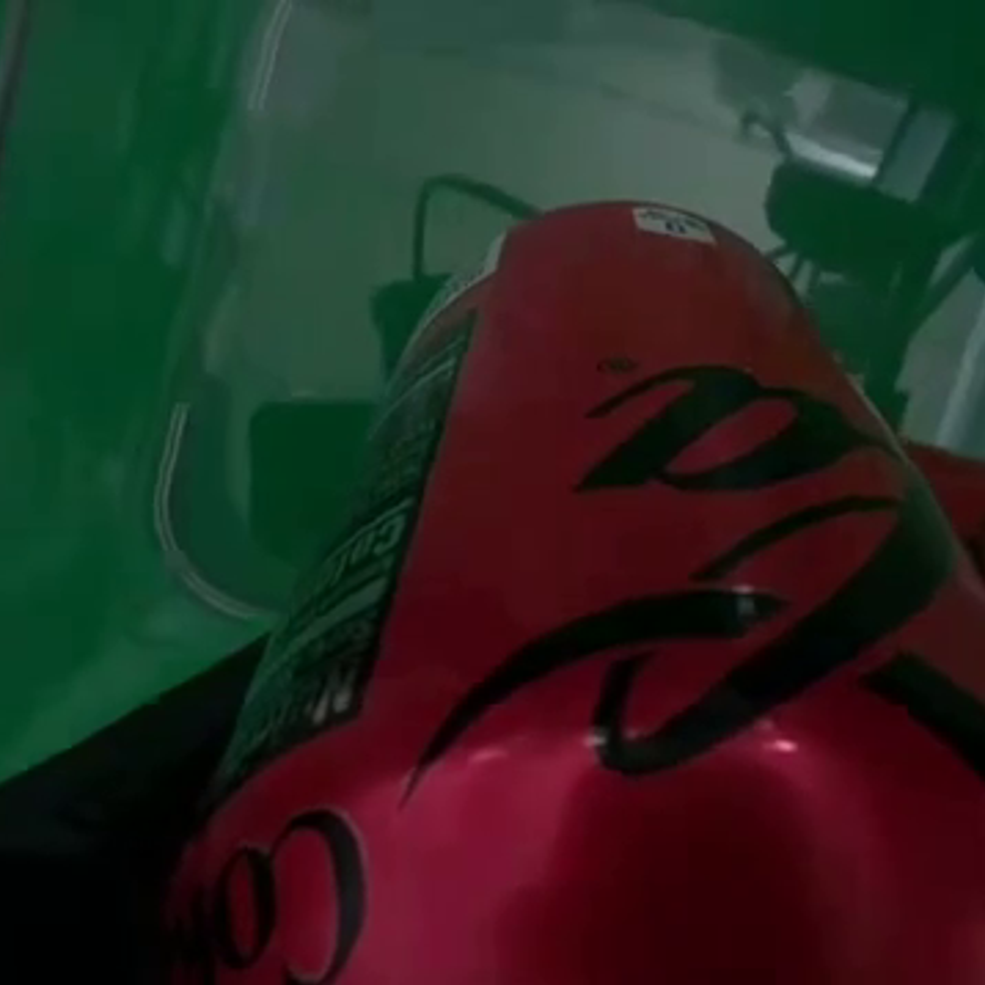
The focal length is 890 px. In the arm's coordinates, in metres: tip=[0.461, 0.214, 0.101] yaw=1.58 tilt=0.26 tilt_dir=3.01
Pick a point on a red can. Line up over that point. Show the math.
Red can: at (661, 747)
Where the gripper would land: (600, 658)
Gap right in the image ≈ -0.004 m
Gap up in the image ≈ 0.011 m, after correcting for the viewing angle (in raw pixels, the point is below the landing spot)
Image right, in the arm's axes = (cos(yaw), sin(yaw)) = (cos(1.58), sin(1.58)) = (-0.009, 1.000)
Image up, in the arm's axes = (-sin(yaw), cos(yaw)) = (-1.000, -0.009)
Move = gap right × image right + gap up × image up = -0.004 × (-0.009, 1.000) + 0.011 × (-1.000, -0.009) = (-0.011, -0.004) m
Goal = tip + move = (0.461, 0.214) + (-0.011, -0.004) = (0.450, 0.210) m
Length of the move = √((-0.011)² + (-0.004)²) = 0.012 m
Lined up already (within 0.02 m)? 0.012 < 0.02, so yes
